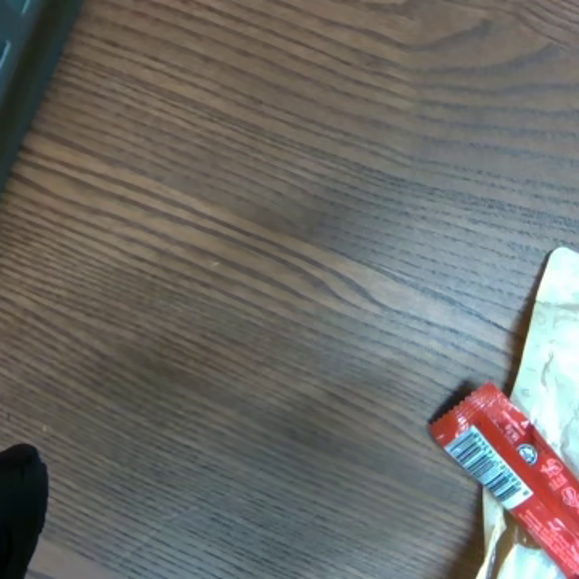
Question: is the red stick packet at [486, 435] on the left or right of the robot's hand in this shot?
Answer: Right.

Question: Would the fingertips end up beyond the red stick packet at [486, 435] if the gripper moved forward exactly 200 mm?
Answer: Yes.

